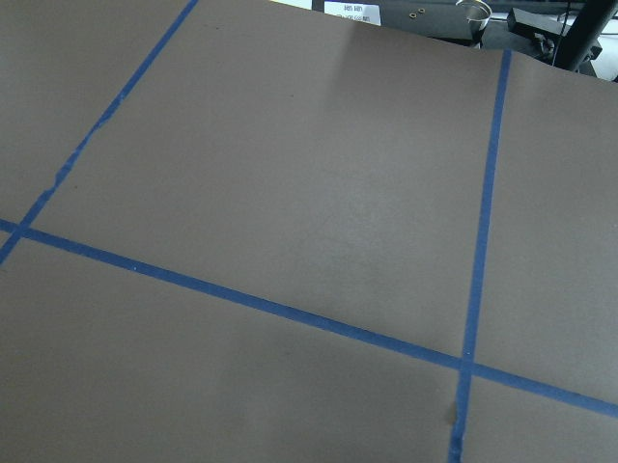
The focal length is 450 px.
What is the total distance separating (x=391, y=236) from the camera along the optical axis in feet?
1.376

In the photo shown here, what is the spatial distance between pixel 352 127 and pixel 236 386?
0.956ft

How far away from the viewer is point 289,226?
41.9 centimetres

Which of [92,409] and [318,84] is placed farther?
[318,84]

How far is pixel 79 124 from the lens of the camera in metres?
0.465

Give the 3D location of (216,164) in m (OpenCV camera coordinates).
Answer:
(-0.094, -0.066, 0.450)

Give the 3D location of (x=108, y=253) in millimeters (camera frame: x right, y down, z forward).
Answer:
(-178, 20, 394)

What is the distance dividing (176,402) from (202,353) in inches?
1.58

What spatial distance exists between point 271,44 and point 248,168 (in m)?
0.192

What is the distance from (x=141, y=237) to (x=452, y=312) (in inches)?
11.14

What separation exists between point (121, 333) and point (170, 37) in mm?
369

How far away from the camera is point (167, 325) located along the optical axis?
364 millimetres

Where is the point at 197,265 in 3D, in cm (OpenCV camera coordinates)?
(-9.9, 3.1, 39.3)

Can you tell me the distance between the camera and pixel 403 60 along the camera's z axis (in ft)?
1.795

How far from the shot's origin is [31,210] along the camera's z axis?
410 millimetres

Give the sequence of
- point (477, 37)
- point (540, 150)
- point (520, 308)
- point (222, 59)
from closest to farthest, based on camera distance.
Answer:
point (520, 308)
point (540, 150)
point (222, 59)
point (477, 37)

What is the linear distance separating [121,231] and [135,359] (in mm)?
120

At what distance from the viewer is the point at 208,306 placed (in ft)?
1.230

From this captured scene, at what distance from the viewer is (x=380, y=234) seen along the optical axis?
1.378 ft

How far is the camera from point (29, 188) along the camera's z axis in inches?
16.62

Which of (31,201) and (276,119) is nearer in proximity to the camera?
(31,201)

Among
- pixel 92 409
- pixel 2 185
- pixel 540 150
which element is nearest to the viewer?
pixel 92 409

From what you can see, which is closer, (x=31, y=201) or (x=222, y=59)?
(x=31, y=201)
